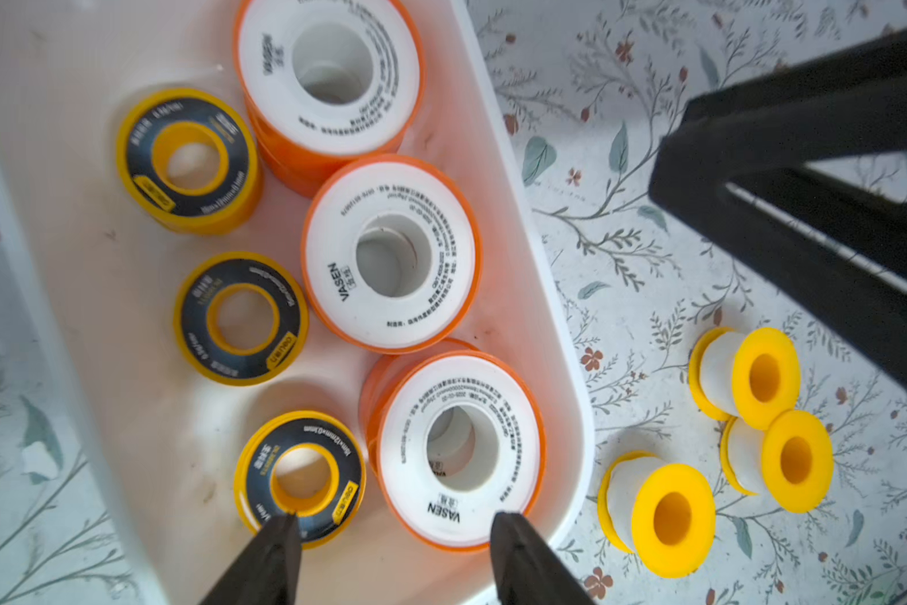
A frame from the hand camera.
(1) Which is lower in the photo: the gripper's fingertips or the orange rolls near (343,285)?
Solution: In the photo, the gripper's fingertips appear lower than the orange rolls near (343,285).
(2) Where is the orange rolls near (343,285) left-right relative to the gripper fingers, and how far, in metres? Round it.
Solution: Roughly 0.02 metres left.
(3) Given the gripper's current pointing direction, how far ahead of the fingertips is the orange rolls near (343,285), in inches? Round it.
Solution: Roughly 3 inches ahead of the tips.
